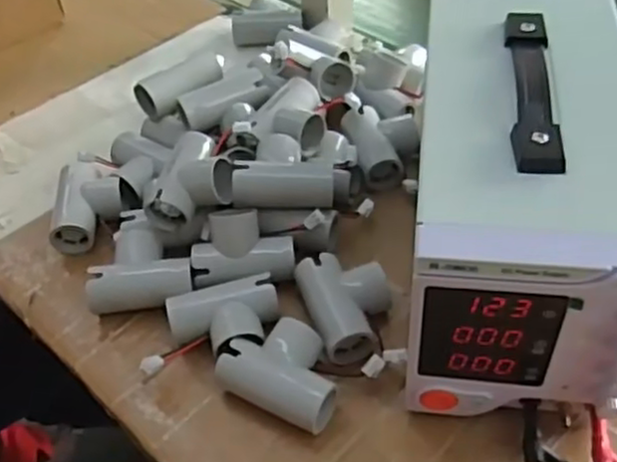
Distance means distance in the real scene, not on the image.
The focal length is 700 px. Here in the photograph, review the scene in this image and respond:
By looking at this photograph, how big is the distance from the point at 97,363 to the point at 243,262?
123 millimetres

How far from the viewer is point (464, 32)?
45.6 centimetres

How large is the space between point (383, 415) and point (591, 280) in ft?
0.564

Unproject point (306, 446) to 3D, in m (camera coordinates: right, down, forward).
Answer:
(-0.001, 0.132, 0.431)

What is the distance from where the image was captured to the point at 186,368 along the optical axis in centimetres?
48.1

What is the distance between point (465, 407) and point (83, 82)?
1.732ft

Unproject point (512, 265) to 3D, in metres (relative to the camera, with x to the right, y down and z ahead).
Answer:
(0.097, 0.016, 0.331)

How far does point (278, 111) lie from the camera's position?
568mm

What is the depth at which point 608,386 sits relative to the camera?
0.368 meters

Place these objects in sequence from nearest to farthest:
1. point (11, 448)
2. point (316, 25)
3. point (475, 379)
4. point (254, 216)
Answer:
point (475, 379) < point (254, 216) < point (316, 25) < point (11, 448)

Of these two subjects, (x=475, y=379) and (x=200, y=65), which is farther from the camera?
(x=200, y=65)

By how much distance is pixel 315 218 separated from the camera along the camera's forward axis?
1.675ft

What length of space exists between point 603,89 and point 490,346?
0.167 metres

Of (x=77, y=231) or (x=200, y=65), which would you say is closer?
(x=77, y=231)

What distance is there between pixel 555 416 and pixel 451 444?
6.4 centimetres

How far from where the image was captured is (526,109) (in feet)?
1.302

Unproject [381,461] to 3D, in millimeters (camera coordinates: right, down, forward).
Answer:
(44, 138, 421)

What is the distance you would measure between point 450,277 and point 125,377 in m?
0.252

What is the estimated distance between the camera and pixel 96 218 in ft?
1.828

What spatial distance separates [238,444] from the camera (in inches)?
17.27

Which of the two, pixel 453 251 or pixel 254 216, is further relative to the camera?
pixel 254 216

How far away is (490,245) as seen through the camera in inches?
13.16

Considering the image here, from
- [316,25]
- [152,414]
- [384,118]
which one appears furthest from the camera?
[316,25]
